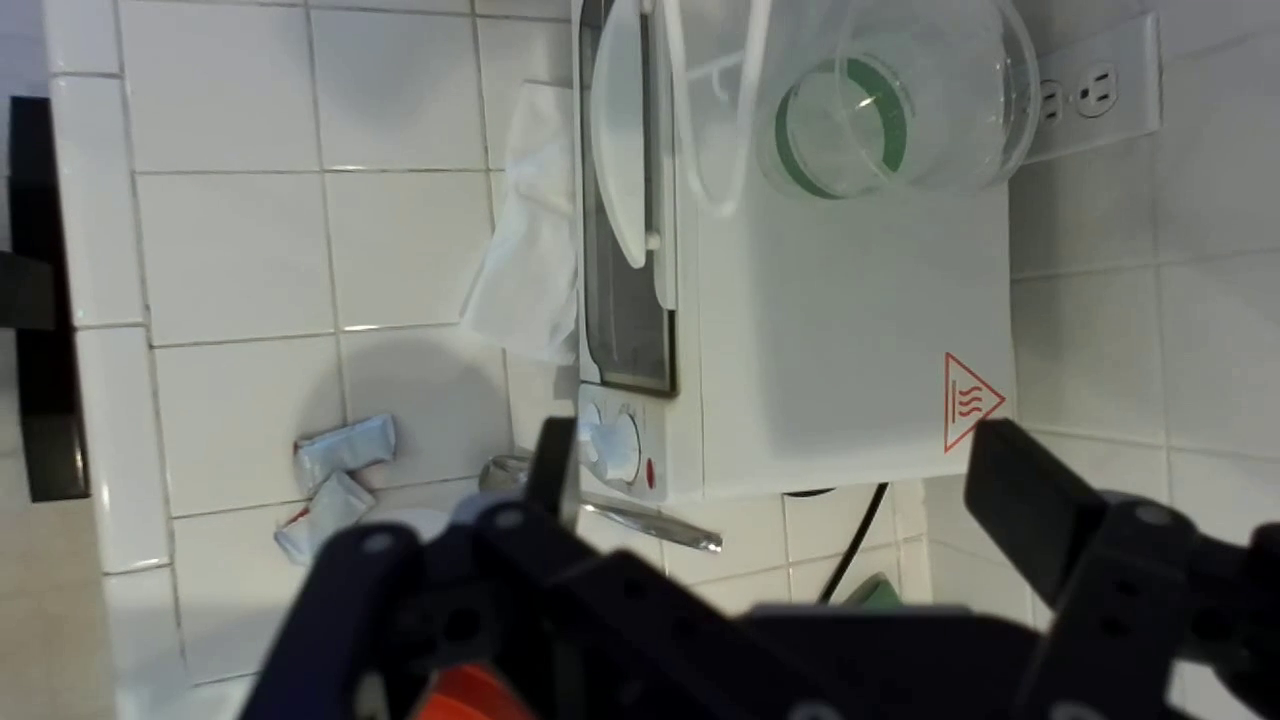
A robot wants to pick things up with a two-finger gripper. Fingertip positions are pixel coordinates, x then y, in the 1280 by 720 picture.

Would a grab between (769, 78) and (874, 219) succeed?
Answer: Yes

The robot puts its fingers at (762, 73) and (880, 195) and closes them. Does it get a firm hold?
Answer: No

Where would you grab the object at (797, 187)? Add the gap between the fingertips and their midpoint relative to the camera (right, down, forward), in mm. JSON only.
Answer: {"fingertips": [[844, 43], [864, 217]], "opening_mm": 88, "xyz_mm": [108, -117, 375]}

